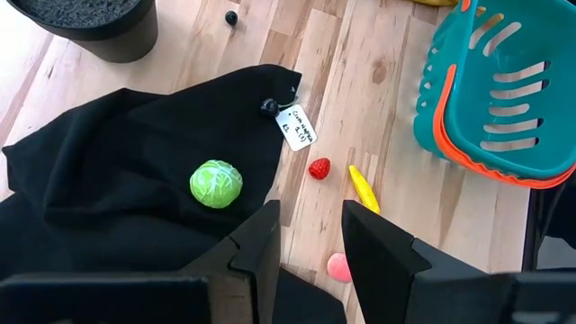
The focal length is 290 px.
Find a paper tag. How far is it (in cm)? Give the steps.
Position in the image: (300, 126)
Opposite edges: (286, 109), (305, 145)
Span in pixels = sqrt((305 - 286)^2 + (145 - 109)^2) = 41 px
Actual span ≈ 5.0 cm
Depth = focal length * actual span / span in pixels = 290 * 5.0 / 41 = 35.4 cm
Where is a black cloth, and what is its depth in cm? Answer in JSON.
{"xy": [118, 154], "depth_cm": 29.6}
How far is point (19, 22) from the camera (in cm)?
31.6
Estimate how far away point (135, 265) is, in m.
0.28
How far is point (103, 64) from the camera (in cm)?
32.5
